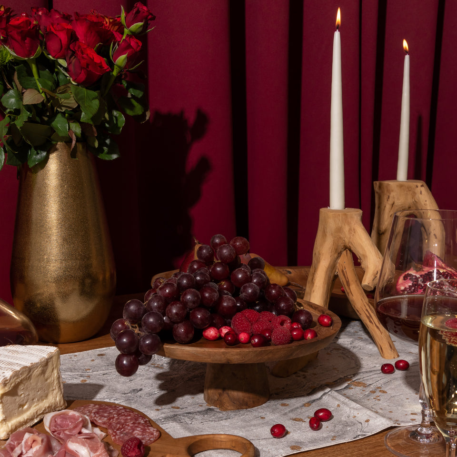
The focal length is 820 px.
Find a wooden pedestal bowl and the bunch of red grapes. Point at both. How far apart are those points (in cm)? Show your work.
Wooden pedestal bowl: at (249, 363), depth ≈ 94.4 cm
Bunch of red grapes: at (197, 301), depth ≈ 97.1 cm
Gap across the image ≈ 9.2 cm
Depth gap = 97.1 - 94.4 = 2.7 cm
Distance = √(gap across the image² + depth gap²) = √(9.2² + 2.7²) = 9.6 cm
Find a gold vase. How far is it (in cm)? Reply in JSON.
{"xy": [63, 247], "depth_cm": 113.2}
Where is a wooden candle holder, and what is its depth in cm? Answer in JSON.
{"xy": [341, 263], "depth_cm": 117.1}
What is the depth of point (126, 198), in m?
1.414
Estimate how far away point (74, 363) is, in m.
1.112
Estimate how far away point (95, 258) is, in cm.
115.9
